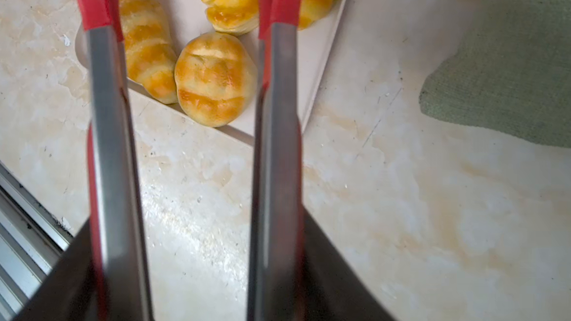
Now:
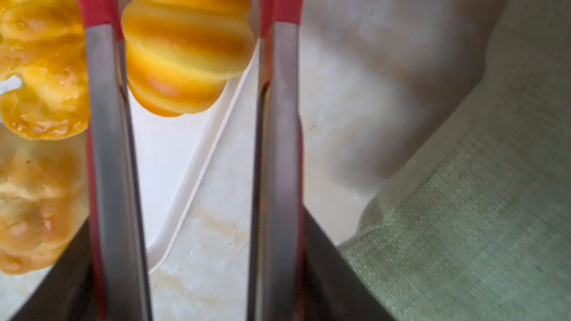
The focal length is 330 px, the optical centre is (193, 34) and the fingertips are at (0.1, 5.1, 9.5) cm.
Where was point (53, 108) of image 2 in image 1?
[234, 6]
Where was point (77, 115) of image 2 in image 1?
[247, 8]
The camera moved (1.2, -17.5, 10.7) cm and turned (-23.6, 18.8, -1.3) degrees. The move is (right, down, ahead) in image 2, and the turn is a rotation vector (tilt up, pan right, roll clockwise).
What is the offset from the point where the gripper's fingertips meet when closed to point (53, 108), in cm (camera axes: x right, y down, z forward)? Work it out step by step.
Match in image 1: (234, 6)
Lens distortion: small
Without the rotation = (234, 6) rotated by (23.6, -18.8, 1.3) degrees = (123, -148)
Parallax in y = -148 - 108 = -256 px
Pixels from centre = -148 - 34 = -182 px
Depth = (focal length * move down - pixels from centre * move ahead) / parallax = (330 * (-17.5) - (-182) * 10.7) / (-256) = (-5775 - (-1947.4)) / (-256) = -3827.6 / (-256) = 15.0 cm
Right of the camera: about -6.4 cm
Down from the camera: about 3.1 cm
From the fingertips = (right, down, depth) - fingertips = (-6.4, 3.1, 15.0) - (0.1, 5.1, 9.5) = (-6.5, -2.0, 5.5) cm
Is that point where the fingertips would close? no
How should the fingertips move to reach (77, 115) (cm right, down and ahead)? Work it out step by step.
Match in image 1: (247, 8)
Lens distortion: small
Without the rotation = (247, 8) rotated by (23.6, -18.8, 1.3) degrees = (138, -143)
Parallax in y = -143 - 115 = -258 px
Pixels from centre = -143 - 34 = -177 px
Depth = (focal length * move down - pixels from centre * move ahead) / parallax = (330 * (-17.5) - (-177) * 10.7) / (-258) = (-5775 - (-1893.9)) / (-258) = -3881.1 / (-258) = 15.0 cm
Right of the camera: about -5.3 cm
Down from the camera: about 3.4 cm
From the fingertips = (right, down, depth) - fingertips = (-5.3, 3.4, 15.0) - (0.1, 5.1, 9.5) = (-5.4, -1.7, 5.5) cm
Is that point where the fingertips would close? no
